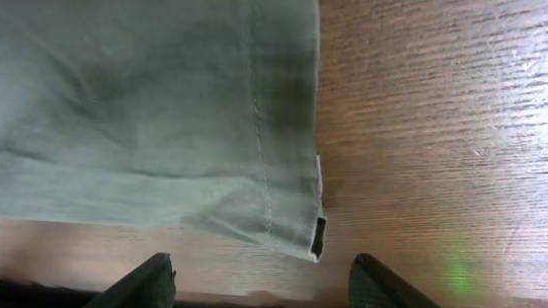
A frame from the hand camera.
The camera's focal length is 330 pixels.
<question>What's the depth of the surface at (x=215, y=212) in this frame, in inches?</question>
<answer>6.4in.</answer>
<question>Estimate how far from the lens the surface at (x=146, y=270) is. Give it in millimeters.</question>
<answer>79mm.</answer>
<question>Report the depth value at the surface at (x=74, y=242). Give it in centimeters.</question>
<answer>23.9cm.</answer>
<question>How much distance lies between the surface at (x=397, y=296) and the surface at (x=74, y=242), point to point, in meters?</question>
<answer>0.247m.</answer>
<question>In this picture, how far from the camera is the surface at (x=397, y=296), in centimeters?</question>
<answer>6.8cm.</answer>
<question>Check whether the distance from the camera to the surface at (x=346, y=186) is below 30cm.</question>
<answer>Yes.</answer>
